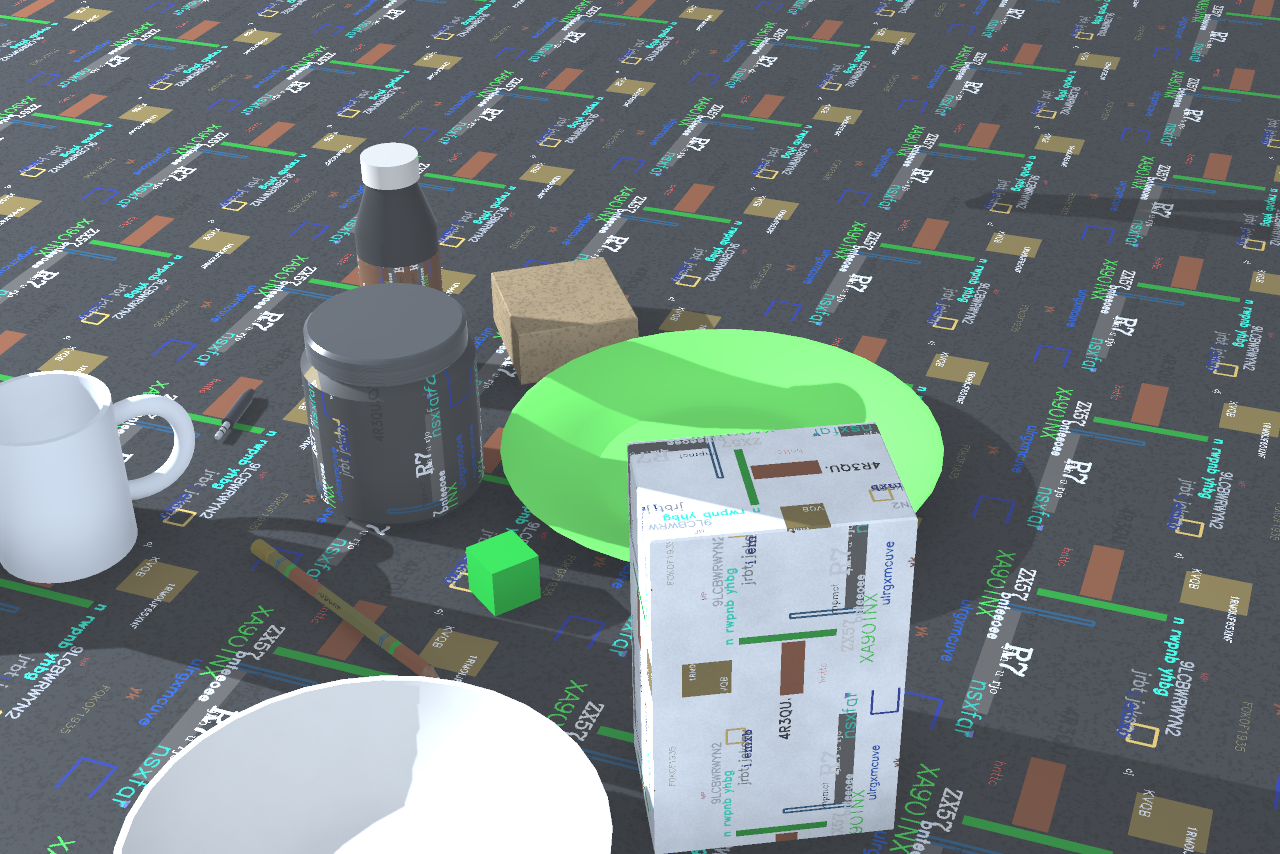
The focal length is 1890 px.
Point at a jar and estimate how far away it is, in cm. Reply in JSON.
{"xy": [392, 404], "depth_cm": 89.2}
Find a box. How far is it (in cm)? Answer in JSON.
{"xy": [559, 314], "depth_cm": 104.7}
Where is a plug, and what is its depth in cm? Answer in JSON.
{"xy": [235, 412], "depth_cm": 101.6}
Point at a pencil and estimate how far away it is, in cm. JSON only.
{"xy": [343, 609], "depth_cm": 87.0}
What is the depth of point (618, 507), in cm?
94.1
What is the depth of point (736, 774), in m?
0.729
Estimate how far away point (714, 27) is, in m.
1.496
